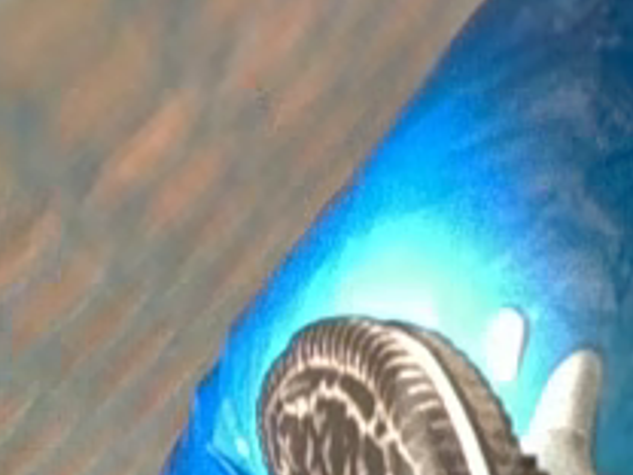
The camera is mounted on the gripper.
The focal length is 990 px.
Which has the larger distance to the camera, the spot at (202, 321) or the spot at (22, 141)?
spot at (202, 321)

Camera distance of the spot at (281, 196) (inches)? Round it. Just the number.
11

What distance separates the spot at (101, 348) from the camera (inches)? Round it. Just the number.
11

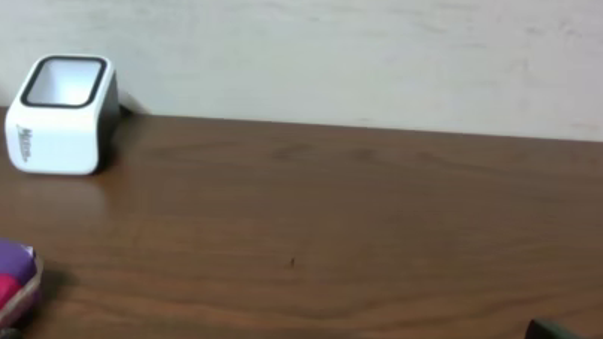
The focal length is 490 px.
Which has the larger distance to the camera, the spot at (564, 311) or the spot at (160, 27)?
spot at (160, 27)

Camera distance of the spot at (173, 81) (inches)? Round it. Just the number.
23

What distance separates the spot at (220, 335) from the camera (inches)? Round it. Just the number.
12

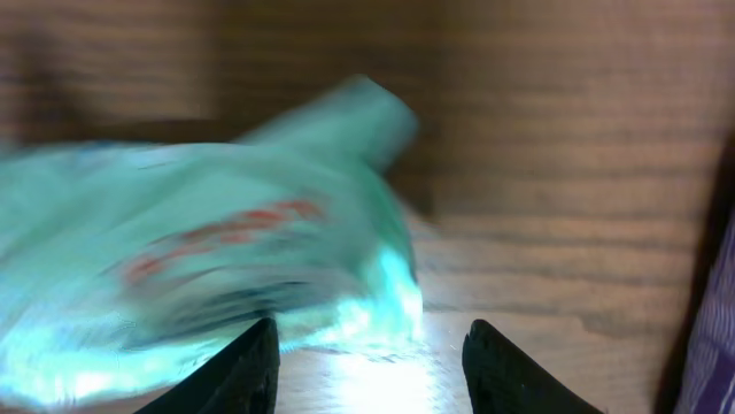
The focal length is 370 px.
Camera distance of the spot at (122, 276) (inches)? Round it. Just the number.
4

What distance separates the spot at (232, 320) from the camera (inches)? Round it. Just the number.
5

